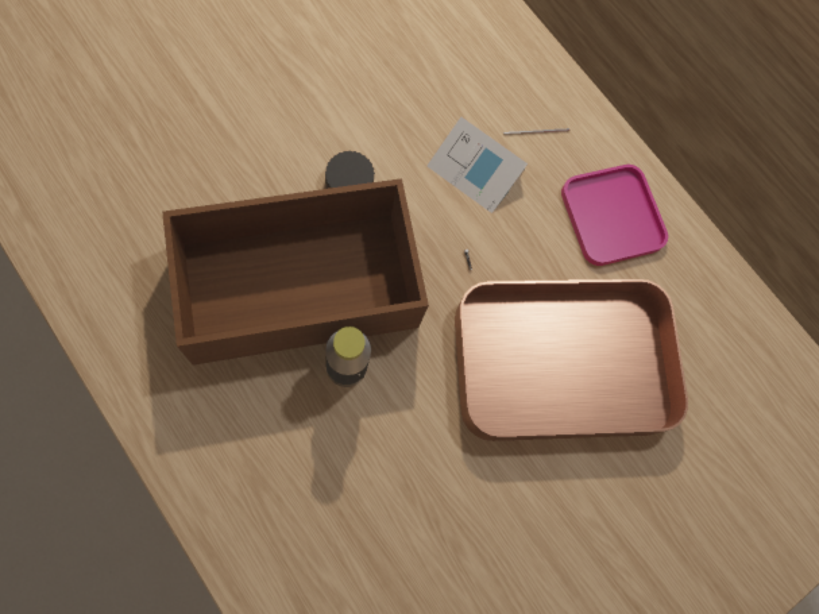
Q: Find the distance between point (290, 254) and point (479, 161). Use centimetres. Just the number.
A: 25.1
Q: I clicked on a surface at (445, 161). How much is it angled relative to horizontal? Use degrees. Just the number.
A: 30
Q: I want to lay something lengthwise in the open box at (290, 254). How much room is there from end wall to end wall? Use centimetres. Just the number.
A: 23.8
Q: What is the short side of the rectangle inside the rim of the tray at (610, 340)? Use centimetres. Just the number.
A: 16.4
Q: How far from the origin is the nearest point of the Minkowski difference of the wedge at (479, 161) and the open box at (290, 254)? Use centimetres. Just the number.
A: 7.3
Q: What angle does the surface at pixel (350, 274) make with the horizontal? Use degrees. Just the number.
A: 0
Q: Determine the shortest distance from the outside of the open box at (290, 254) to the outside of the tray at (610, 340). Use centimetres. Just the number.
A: 4.2
